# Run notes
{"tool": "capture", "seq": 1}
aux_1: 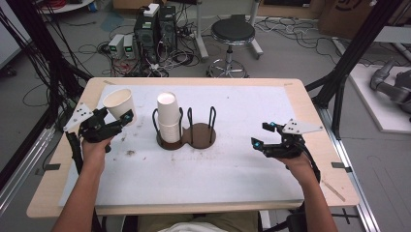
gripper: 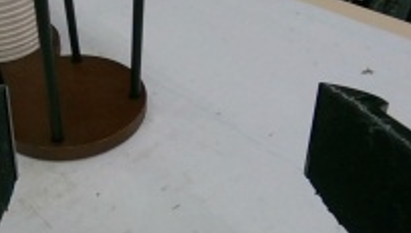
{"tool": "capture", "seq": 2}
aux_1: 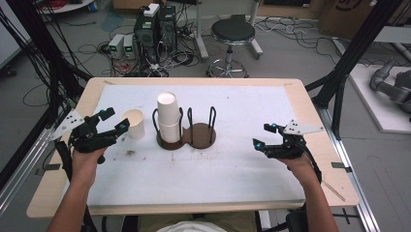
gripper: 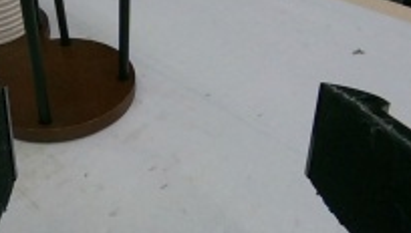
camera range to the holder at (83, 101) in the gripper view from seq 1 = 0.288 m
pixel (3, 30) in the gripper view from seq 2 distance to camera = 0.312 m
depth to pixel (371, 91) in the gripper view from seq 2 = 0.324 m
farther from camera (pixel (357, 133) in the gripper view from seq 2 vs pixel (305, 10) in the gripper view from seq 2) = pixel (305, 10) in the gripper view from seq 2
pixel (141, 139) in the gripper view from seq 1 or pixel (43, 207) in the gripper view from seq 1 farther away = pixel (141, 139) in the gripper view from seq 1
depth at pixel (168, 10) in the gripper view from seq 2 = 0.396 m
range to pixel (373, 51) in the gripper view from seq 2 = 0.366 m
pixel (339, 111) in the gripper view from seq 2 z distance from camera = 0.105 m
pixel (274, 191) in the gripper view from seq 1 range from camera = 0.257 m
